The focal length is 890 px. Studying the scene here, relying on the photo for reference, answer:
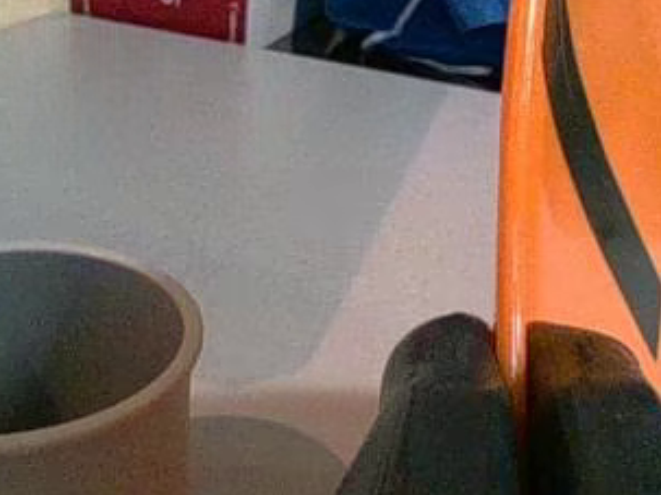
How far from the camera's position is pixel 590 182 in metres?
0.141

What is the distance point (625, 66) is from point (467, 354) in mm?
97

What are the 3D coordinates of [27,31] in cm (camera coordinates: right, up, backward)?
(-22.7, 16.3, -70.6)

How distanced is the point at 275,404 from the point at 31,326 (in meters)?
0.103

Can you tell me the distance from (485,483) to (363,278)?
13.73 inches

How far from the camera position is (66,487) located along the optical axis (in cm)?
18.8

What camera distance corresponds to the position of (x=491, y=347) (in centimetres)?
8.8

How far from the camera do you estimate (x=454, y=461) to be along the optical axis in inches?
2.66

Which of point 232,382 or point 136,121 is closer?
point 232,382

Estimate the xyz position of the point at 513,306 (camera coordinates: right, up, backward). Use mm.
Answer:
(19, -6, -88)

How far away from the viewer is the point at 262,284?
1.311ft

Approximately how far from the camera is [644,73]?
16.9 centimetres

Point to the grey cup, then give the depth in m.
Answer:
(5, 448), 0.176 m

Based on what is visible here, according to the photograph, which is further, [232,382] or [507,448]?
[232,382]

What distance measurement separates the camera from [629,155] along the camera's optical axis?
161 millimetres

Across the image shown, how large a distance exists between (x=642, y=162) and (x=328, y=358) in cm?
20.3

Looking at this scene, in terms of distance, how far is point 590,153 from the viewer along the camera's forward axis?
14.2 cm

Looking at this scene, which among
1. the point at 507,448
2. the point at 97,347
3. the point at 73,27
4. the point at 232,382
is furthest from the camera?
the point at 73,27
